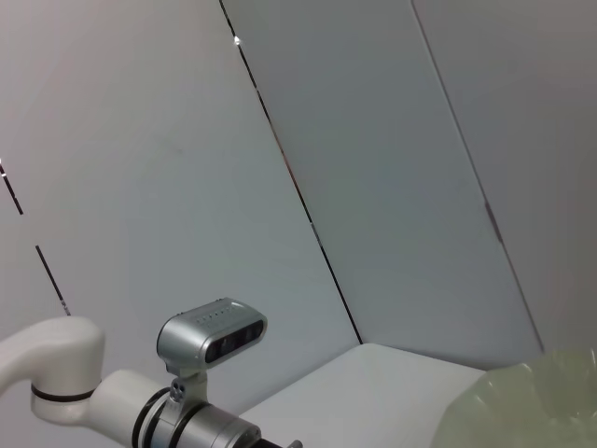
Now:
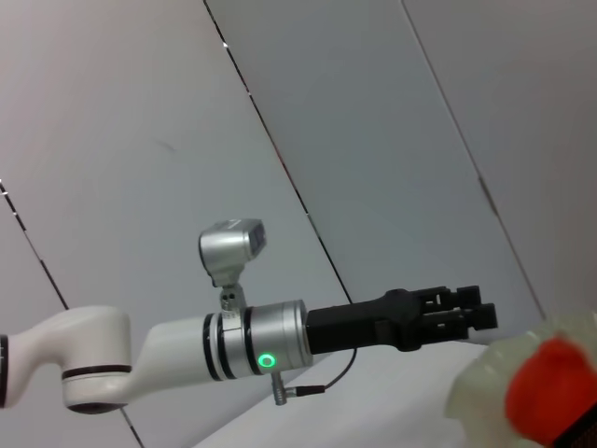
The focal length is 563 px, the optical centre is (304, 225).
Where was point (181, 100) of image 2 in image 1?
[191, 95]
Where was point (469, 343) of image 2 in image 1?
[462, 367]
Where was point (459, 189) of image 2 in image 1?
[465, 213]
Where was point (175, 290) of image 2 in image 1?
[170, 287]
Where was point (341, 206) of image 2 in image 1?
[344, 216]
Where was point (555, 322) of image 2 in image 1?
[552, 359]
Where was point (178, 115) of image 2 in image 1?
[187, 110]
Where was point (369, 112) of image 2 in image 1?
[380, 126]
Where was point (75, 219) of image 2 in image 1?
[74, 209]
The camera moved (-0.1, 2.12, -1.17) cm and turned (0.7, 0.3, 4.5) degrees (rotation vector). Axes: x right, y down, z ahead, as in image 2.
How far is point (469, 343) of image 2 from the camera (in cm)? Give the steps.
Same point in image 1: (462, 367)
Lens distortion: small
Corrected for the turn = (462, 367) rotated by (-0.7, -0.3, -4.5) degrees = (470, 361)
Disparity in y = 361 − 343 = 18 px
Pixels from centre = 361 − 225 = 136 px
Depth = (focal length × move down − pixels from centre × move ahead) / disparity = (563 × 2.12 − 136 × (-1.17)) / 18 = (1193.56 − (-159.12)) / 18 = 1352.68 / 18 = 75.1 cm
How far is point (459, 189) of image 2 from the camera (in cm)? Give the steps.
Same point in image 1: (465, 213)
Lens distortion: small
Corrected for the turn = (465, 213) rotated by (-0.7, -0.3, -4.5) degrees = (461, 207)
Disparity in y = 207 − 189 = 18 px
Pixels from centre = 207 − 225 = -18 px
Depth = (focal length × move down − pixels from centre × move ahead) / disparity = (563 × 2.12 − (-18) × (-1.17)) / 18 = (1193.56 − 21.06) / 18 = 1172.5 / 18 = 65.1 cm
